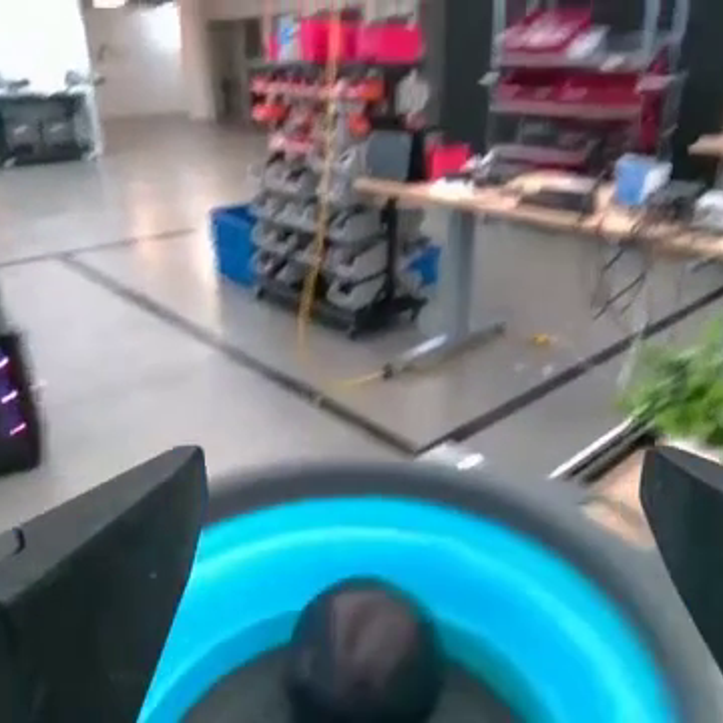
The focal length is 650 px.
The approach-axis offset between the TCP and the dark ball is 3 inches.
